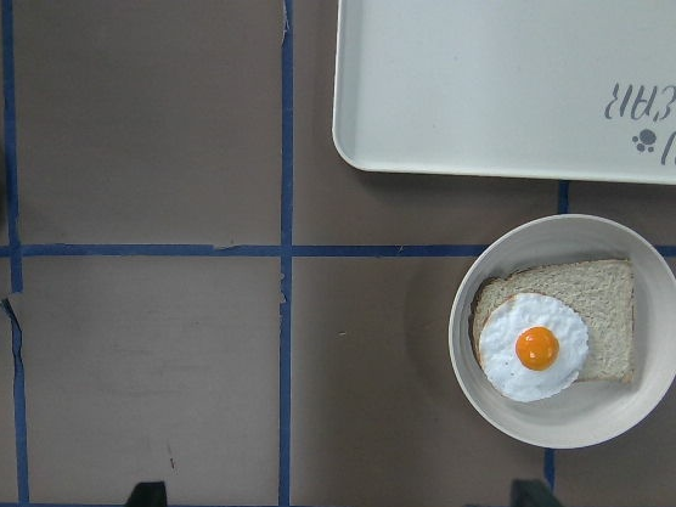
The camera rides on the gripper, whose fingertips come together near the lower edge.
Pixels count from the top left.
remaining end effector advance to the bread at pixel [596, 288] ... 0.320 metres.
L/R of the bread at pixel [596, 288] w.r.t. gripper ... Right.
